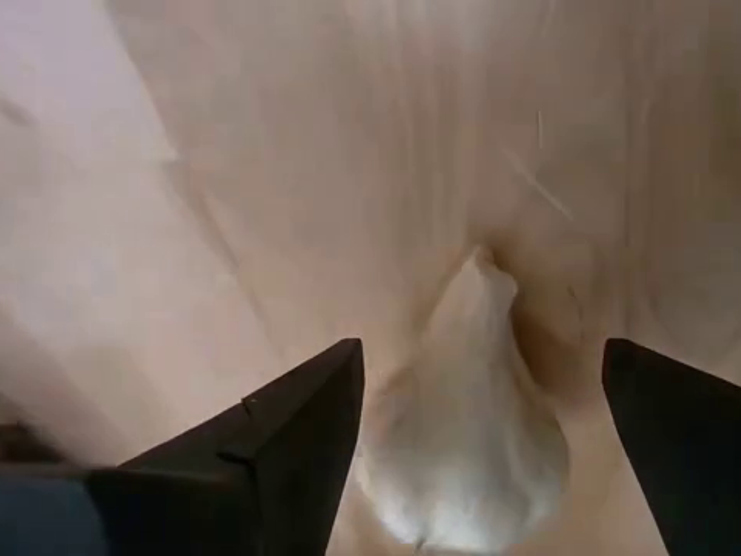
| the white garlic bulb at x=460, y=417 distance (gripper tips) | 12 millimetres |
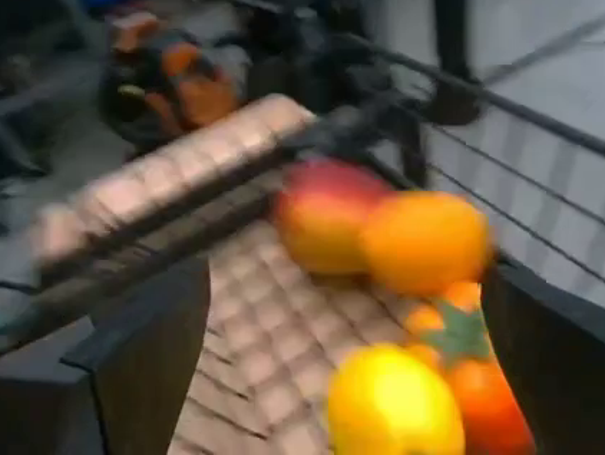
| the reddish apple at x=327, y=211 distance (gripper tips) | 182 millimetres |
